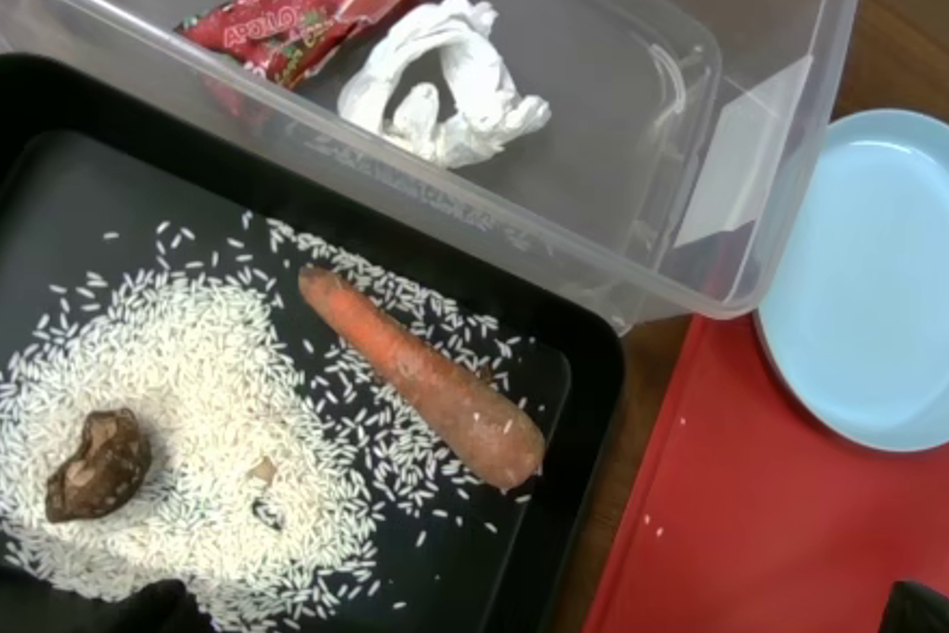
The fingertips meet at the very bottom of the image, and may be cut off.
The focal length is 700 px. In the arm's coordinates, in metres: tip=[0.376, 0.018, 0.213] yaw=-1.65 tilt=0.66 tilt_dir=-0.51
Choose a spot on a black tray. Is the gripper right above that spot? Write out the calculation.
Black tray: at (50, 163)
Spot straight below the gripper: (380, 513)
Error right in the picture ≈ -0.136 m
Error up in the picture ≈ 0.139 m
Picture right, in the arm's axes = (cos(yaw), sin(yaw)) = (cos(-1.65), sin(-1.65)) = (-0.079, -0.997)
Picture up, in the arm's axes = (-sin(yaw), cos(yaw)) = (0.997, -0.079)
Move = error right × picture right + error up × picture up = -0.136 × (-0.079, -0.997) + 0.139 × (0.997, -0.079) = (0.149, 0.125) m
Goal = tip + move = (0.376, 0.018) + (0.149, 0.125) = (0.525, 0.143) m
Length of the move = √(0.149² + 0.125²) = 0.194 m
Lined up (within 0.02 m)? 0.194 ≥ 0.02, so no
